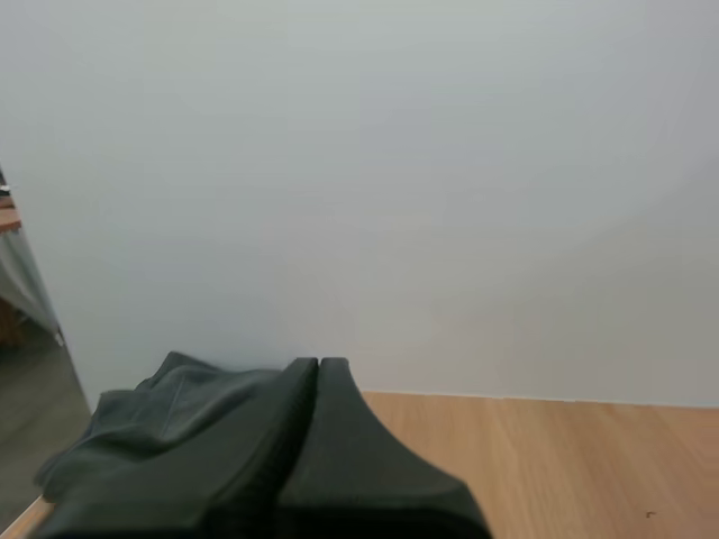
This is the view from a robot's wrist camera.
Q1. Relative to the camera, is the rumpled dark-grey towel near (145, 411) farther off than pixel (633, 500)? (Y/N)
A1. Y

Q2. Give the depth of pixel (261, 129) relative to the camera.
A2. I'd say 43.3 cm.

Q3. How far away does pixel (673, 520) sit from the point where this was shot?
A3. I'd say 34.3 cm.

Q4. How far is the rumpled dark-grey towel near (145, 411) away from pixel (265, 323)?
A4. My estimate is 16.3 cm.

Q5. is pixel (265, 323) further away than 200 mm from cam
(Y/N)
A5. Y

